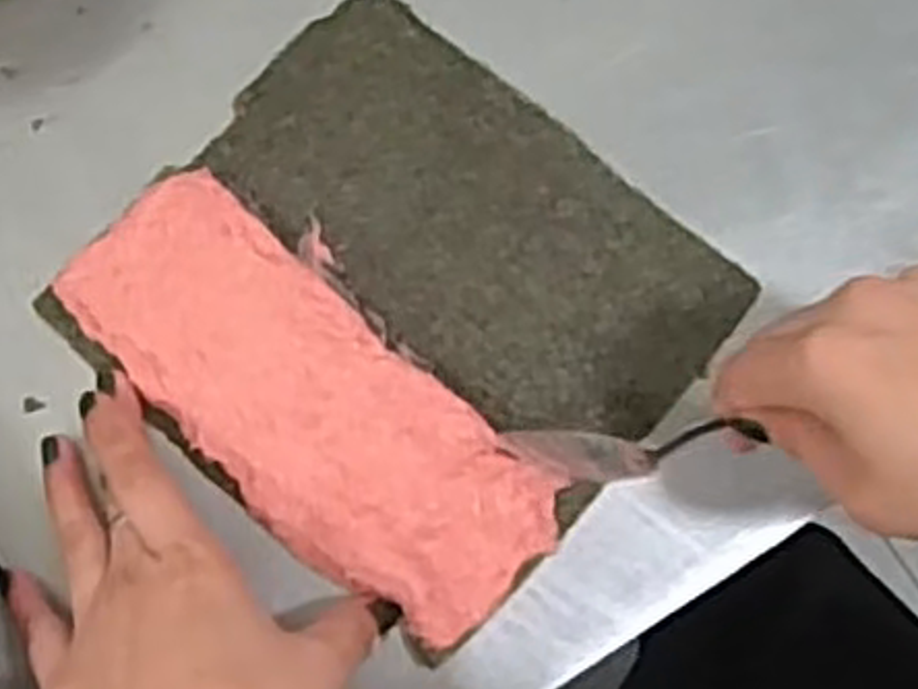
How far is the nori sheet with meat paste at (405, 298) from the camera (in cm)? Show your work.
Edges: (166, 171), (568, 524)
Actual size: about 19.3 cm
Apparent size = sqrt((568 - 166)^2 + (524 - 171)^2) = 535 px
Focal length: about 1340 px
Distance from the camera = focal length * actual size / apparent size = 1340 * 19.3 / 535 = 48.3 cm
